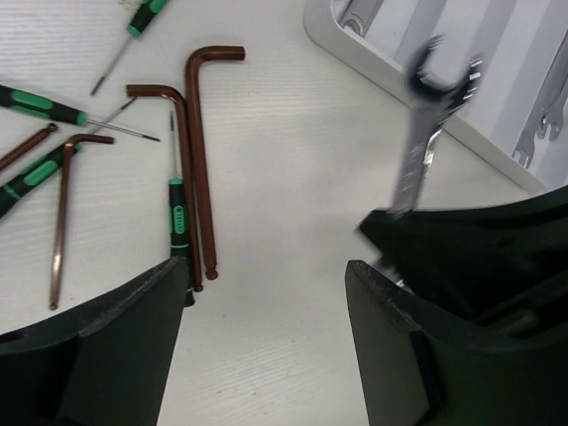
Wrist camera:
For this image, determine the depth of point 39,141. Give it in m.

Maybe 0.243 meters.

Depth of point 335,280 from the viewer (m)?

Depth: 0.370 meters.

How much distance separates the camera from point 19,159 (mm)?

244 millimeters or so.

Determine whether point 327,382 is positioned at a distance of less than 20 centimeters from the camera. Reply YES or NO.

NO.

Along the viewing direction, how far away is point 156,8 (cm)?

About 25.2 centimeters from the camera.

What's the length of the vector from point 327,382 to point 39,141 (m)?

Roughly 0.331 meters in a straight line.

